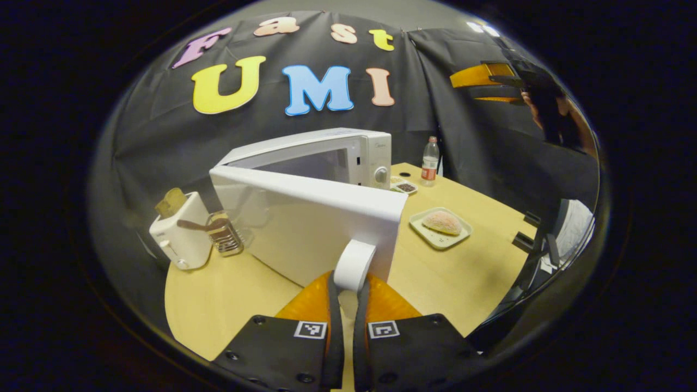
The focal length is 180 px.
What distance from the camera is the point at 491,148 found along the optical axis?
0.82 meters

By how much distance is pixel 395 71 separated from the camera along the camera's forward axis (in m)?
0.77

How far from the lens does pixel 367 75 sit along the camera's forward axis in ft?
2.38

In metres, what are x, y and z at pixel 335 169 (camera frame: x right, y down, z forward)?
(-0.038, -0.107, 0.534)

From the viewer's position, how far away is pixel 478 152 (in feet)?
2.79

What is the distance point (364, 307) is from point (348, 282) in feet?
0.09

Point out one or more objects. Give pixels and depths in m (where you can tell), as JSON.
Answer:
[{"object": "small metal rack", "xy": [224, 235], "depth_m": 0.375}, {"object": "pale tray", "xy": [430, 237], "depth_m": 0.434}, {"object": "white toaster", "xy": [178, 232]}, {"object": "white microwave", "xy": [326, 158], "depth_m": 0.521}]

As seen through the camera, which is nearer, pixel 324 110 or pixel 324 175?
pixel 324 175

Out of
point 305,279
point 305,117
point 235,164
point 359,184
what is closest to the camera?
point 305,279

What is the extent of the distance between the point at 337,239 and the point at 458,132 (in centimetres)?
108.5

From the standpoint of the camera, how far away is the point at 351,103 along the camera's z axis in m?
0.77

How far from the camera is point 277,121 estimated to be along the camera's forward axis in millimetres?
653

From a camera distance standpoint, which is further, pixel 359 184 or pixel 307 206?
pixel 359 184

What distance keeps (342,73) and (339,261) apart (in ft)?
3.13

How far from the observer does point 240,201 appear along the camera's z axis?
0.714 feet

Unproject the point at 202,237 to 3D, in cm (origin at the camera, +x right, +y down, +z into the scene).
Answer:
(-42.4, 12.8, 36.6)

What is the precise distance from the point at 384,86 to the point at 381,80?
4.8 cm

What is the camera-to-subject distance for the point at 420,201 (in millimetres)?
600
